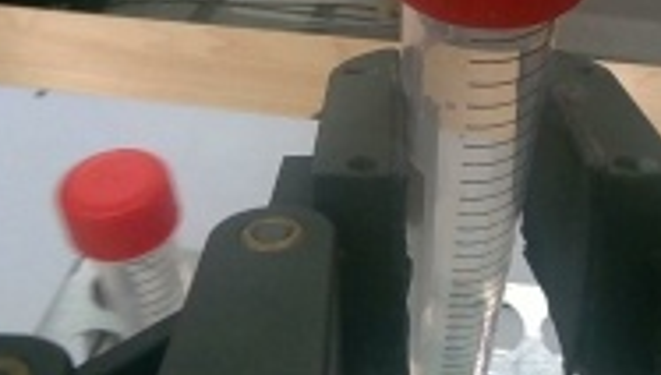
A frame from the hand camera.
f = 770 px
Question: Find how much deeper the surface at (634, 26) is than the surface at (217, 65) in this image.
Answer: 1.200m

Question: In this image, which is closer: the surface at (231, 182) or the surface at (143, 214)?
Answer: the surface at (143, 214)

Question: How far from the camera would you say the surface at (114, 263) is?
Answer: 0.151m

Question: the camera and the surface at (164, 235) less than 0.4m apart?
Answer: yes

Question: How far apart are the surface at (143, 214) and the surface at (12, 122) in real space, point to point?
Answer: 0.263m

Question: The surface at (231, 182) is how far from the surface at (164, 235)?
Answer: 0.192m

